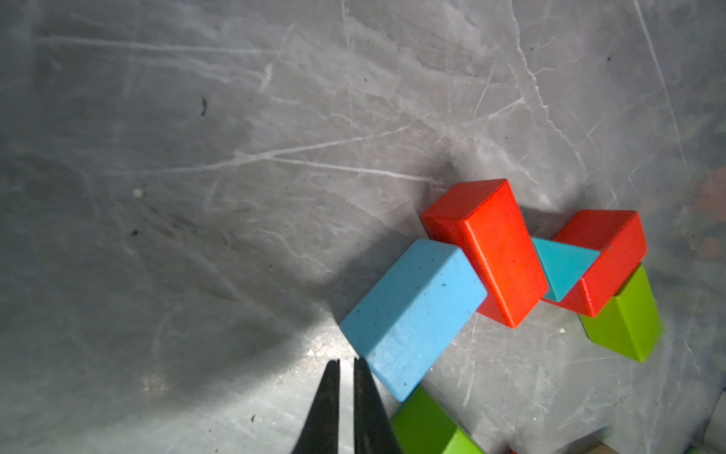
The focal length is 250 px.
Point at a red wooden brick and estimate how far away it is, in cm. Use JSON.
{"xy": [475, 220], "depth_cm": 10.5}
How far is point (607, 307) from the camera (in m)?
0.158
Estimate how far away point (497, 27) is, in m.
0.135
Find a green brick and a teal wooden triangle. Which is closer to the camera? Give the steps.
Green brick: pixel (626, 328), depth ≈ 15.6 cm
Teal wooden triangle: pixel (565, 260), depth ≈ 12.7 cm
Depths: 12.7 < 15.6
Closer: teal wooden triangle
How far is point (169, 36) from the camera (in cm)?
8.7
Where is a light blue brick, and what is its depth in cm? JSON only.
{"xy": [404, 322], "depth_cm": 9.7}
